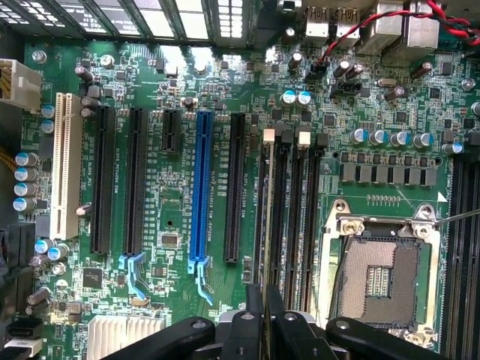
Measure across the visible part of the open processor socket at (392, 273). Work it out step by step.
Actual size ≈ 7.9 cm
Endpoints: (318, 269), (438, 276)
Apparent size = √((438 - 318)² + (276 - 269)²) = 120 px
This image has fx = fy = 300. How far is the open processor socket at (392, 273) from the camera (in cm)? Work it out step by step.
Depth = focal length × actual size / apparent size = 300 × 7.9 / 120 = 19.8 cm
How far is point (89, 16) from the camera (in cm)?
16.1
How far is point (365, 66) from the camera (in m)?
0.188
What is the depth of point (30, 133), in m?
0.184
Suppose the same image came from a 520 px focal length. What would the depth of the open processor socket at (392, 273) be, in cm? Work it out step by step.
Depth = focal length × actual size / apparent size = 520 × 7.9 / 120 = 34.2 cm
